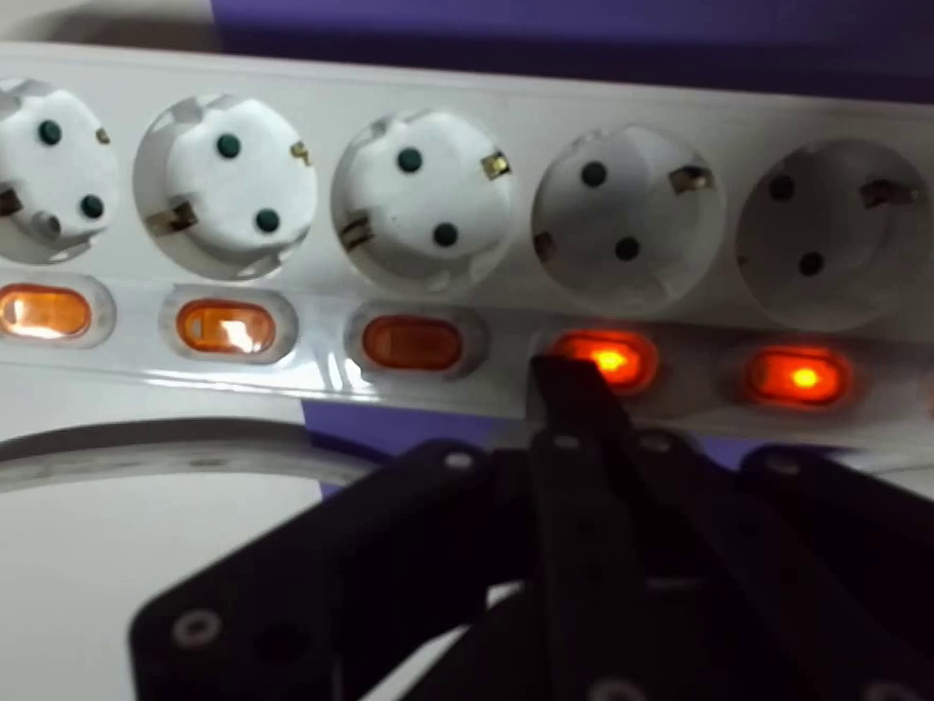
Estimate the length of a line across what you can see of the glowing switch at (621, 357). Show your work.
Physical size ≈ 2.0 cm
Opposite edges: (574, 330), (654, 377)
Apparent size = √((654 − 574)² + (377 − 330)²) = 93 px
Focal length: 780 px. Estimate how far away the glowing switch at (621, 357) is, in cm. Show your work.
Distance from the camera = focal length × physical size / apparent size = 780 × 2.0 / 93 = 16.8 cm
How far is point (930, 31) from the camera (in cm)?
18.5
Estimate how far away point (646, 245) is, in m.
0.179
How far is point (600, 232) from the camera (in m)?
0.179
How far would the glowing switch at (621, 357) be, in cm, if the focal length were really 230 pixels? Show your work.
Distance from the camera = focal length × physical size / apparent size = 230 × 2.0 / 93 = 4.9 cm
